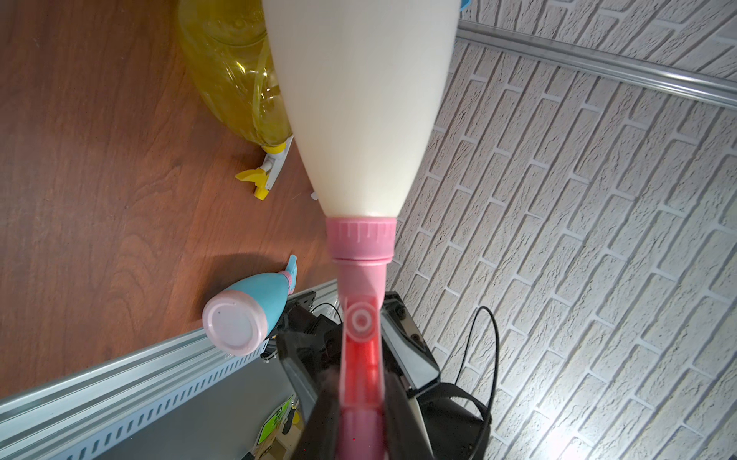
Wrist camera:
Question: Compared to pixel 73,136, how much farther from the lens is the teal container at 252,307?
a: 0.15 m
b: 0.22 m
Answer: a

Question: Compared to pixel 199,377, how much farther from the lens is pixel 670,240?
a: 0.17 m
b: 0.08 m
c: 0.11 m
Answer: a

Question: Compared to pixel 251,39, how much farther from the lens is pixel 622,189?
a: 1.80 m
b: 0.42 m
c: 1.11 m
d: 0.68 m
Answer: b

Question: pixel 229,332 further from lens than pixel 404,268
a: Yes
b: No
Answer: b

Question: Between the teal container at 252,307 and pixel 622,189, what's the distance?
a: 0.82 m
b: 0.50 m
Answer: a

